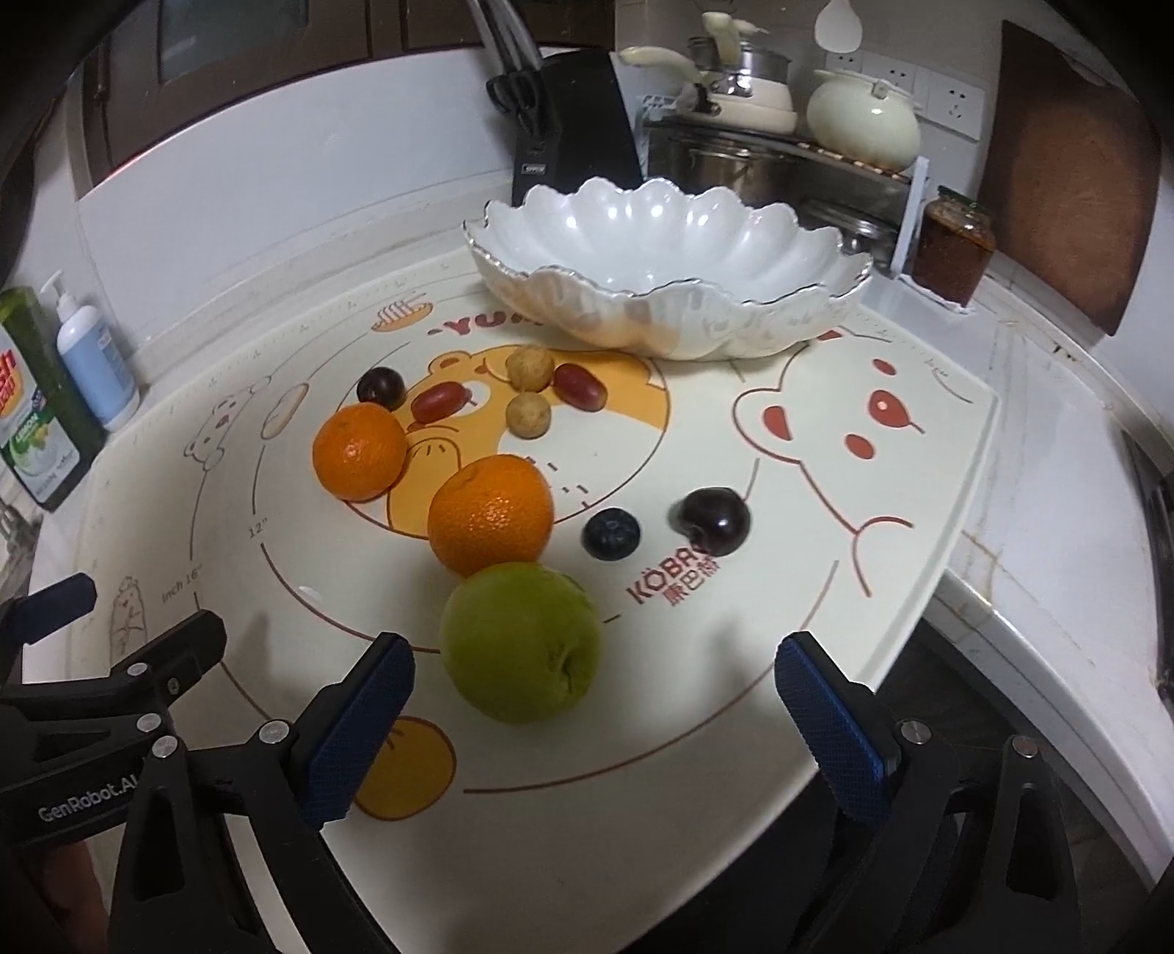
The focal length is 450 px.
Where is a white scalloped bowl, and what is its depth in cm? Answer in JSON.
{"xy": [672, 242], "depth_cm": 36.4}
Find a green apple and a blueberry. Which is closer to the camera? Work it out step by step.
Green apple: pixel (522, 643), depth ~ 11.1 cm
Blueberry: pixel (611, 534), depth ~ 17.0 cm
Compare the depths: 11.1 < 17.0
Answer: green apple
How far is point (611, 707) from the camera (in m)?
0.140
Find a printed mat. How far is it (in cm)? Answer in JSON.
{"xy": [844, 624], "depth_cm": 15.5}
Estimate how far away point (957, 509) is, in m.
0.190
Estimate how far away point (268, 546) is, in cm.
17.9
